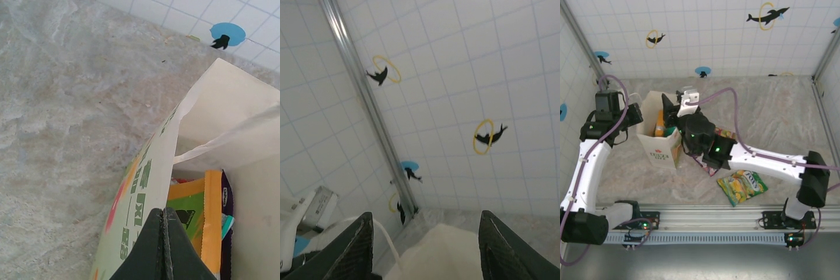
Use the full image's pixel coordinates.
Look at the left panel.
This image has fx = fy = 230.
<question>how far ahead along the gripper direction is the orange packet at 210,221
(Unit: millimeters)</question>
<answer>Roughly 51 mm.</answer>
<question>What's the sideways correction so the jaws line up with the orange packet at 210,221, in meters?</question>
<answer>I'd say 0.036 m to the right.</answer>
